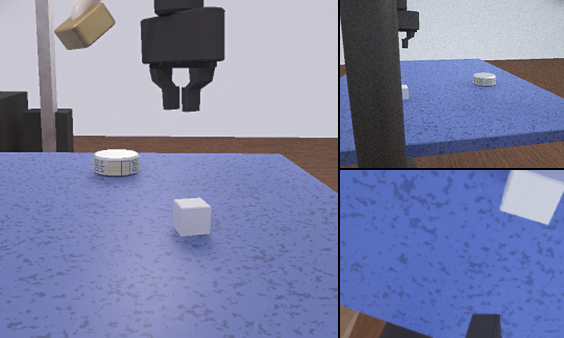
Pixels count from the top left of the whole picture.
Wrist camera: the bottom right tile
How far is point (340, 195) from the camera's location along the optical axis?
296 millimetres

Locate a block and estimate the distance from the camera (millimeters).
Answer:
[534, 185], 202 millimeters

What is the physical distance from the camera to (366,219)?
12.11 inches

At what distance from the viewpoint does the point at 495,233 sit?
0.930ft

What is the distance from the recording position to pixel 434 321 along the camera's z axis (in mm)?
390

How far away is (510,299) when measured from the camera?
0.337 metres

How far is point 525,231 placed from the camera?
0.899 feet
